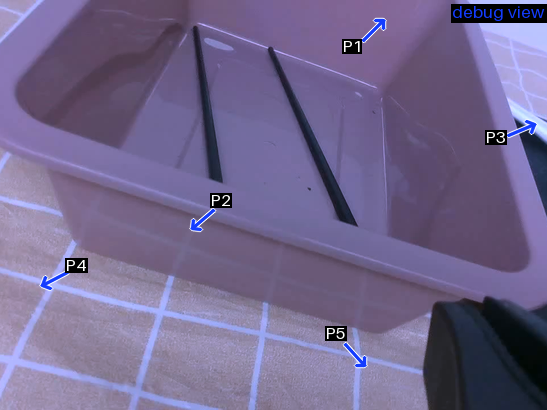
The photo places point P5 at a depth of 24.6cm.
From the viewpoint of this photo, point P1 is 38.9cm away.
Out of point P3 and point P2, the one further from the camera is point P3.
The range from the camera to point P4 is 22.2cm.
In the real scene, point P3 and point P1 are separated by 16.3cm, point to point.
